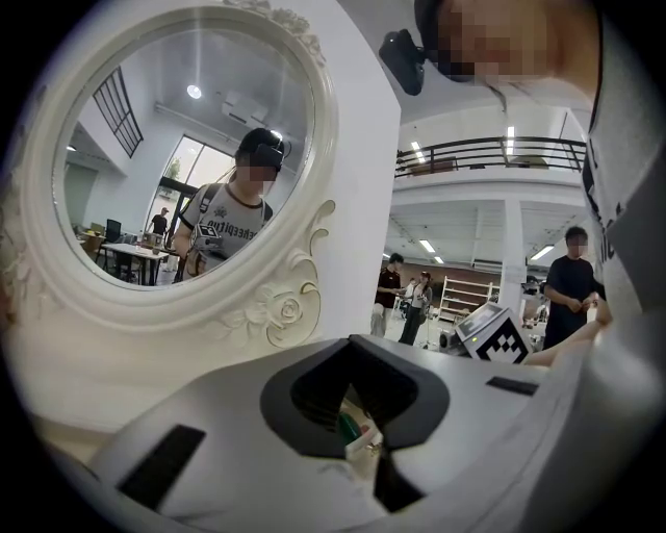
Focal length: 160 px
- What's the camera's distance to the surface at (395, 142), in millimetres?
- Depth: 591mm.
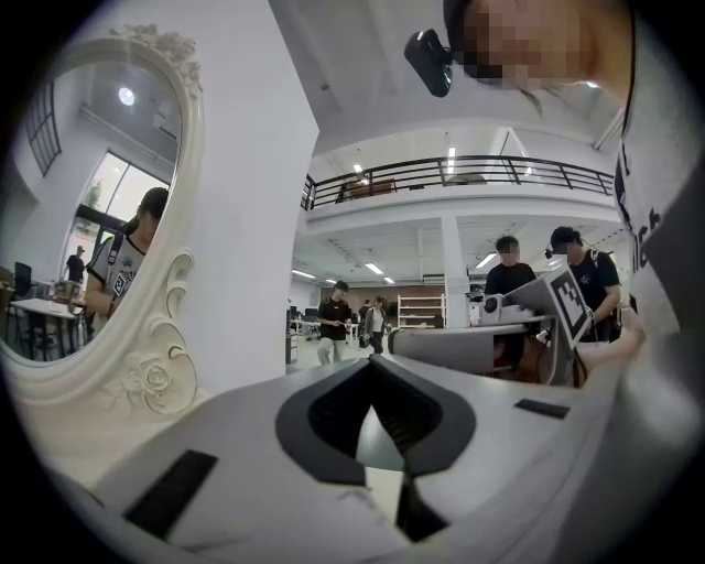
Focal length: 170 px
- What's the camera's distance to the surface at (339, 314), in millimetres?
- Depth: 2229mm.
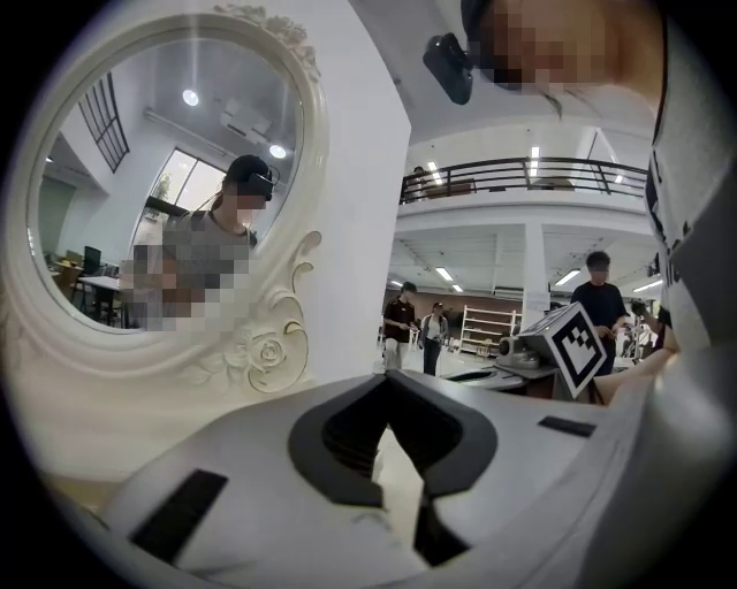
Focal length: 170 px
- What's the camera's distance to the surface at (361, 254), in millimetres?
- Depth: 482mm.
